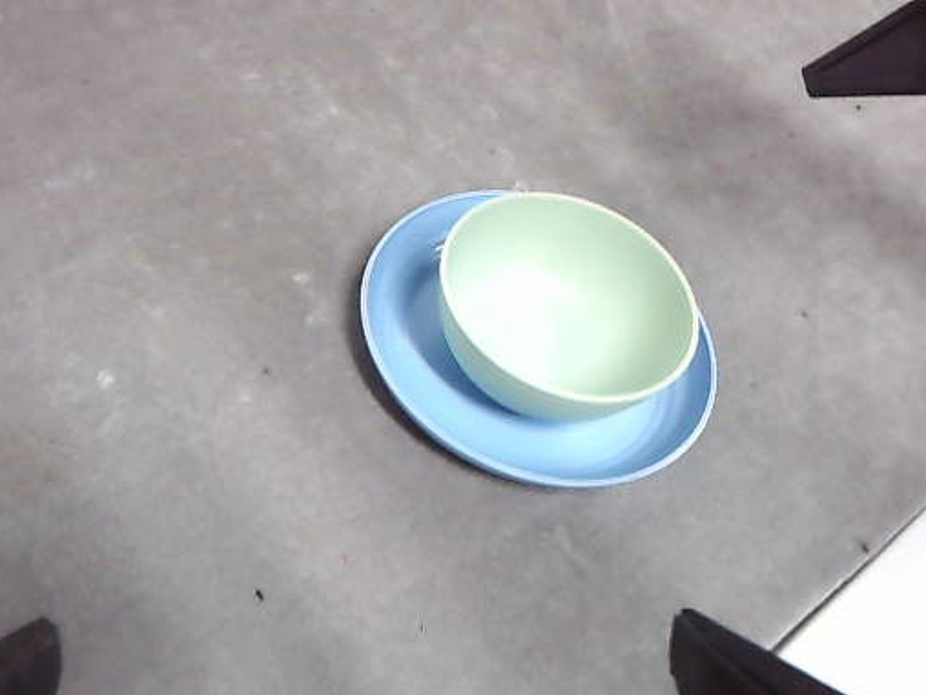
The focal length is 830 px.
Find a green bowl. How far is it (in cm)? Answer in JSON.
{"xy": [567, 311], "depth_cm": 48.5}
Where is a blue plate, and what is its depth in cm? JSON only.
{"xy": [620, 447], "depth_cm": 43.8}
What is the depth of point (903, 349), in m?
0.529
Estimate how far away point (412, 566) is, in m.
0.391
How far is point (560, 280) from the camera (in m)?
0.479
